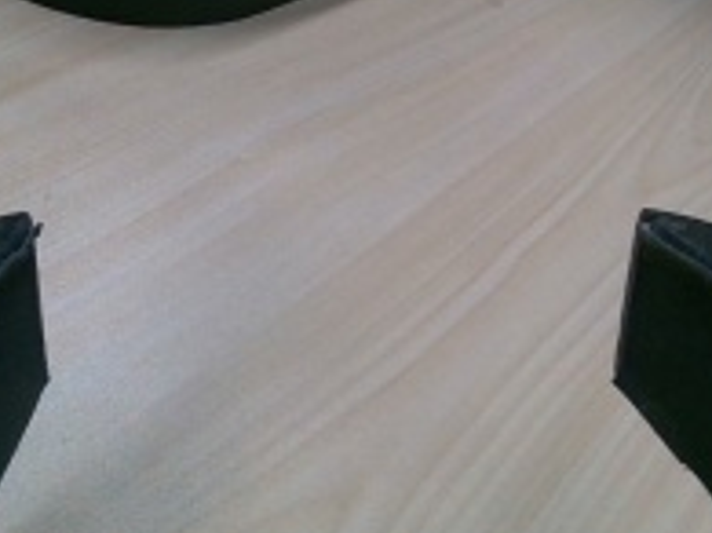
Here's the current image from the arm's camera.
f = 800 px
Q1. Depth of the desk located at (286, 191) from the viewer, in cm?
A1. Somewhere near 19.9 centimeters.

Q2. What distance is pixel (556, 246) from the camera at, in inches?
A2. Somewhere near 8.9 inches.

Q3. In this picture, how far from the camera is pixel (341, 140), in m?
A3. It's about 0.215 meters away.

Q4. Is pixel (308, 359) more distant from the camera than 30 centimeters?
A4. no

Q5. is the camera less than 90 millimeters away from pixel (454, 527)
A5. no

